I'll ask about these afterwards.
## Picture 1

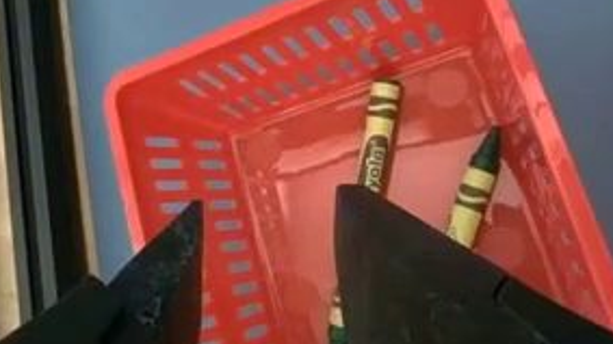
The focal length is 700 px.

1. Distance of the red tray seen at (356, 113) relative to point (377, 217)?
14.8 centimeters
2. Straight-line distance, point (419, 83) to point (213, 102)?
6.7 centimeters
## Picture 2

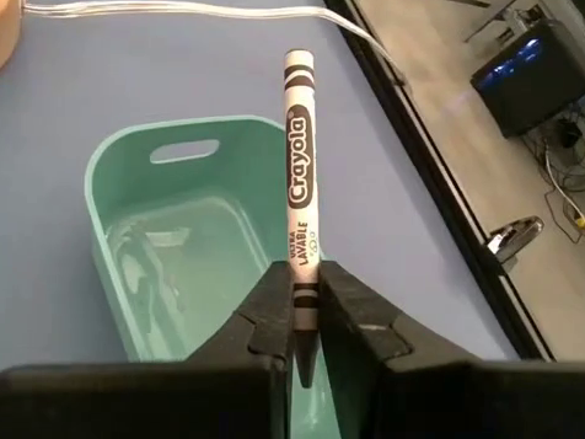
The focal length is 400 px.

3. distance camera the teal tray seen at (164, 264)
19.4 centimeters
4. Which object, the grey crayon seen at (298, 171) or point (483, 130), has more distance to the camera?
point (483, 130)
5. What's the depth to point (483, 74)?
255.3 centimeters
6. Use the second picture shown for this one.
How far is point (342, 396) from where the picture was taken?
8.5 centimeters
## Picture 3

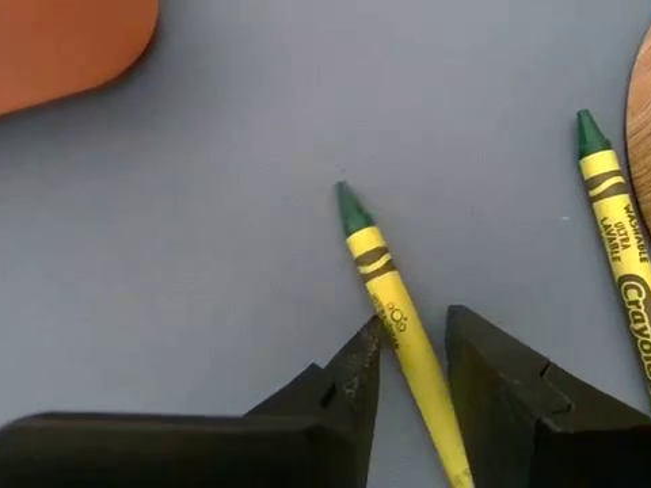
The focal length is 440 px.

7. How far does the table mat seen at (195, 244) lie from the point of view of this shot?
11.2 centimeters
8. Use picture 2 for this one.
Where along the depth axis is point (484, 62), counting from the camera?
278.5 centimeters
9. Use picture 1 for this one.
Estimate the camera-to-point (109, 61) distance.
27.8 centimeters
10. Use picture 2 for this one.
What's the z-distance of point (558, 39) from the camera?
221.4 centimeters
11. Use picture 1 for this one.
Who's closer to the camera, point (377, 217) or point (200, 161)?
point (377, 217)
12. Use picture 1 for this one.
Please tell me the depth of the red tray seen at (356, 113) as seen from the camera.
24.1 centimeters
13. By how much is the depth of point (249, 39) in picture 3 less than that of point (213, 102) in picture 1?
10.9 centimeters
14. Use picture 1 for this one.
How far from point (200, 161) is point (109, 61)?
7.3 centimeters
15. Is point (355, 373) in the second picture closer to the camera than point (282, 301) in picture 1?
yep
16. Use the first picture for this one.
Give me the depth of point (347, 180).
24.1 centimeters
